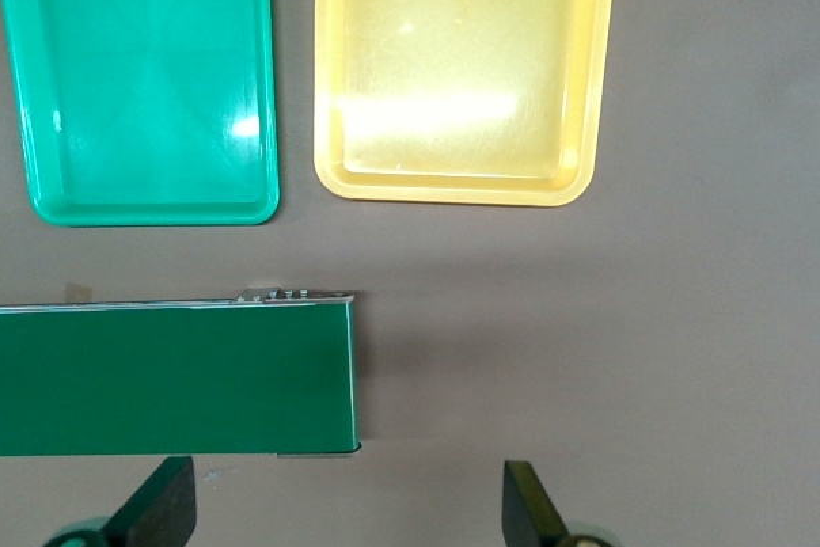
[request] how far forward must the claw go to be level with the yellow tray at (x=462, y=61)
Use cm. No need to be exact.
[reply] 37
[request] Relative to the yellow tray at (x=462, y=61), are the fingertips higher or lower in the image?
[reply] lower
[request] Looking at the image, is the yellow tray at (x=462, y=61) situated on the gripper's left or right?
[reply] right
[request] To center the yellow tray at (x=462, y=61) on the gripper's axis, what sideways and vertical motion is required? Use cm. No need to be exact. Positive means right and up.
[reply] (8, 23)
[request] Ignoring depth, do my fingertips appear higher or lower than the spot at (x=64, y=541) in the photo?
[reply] higher
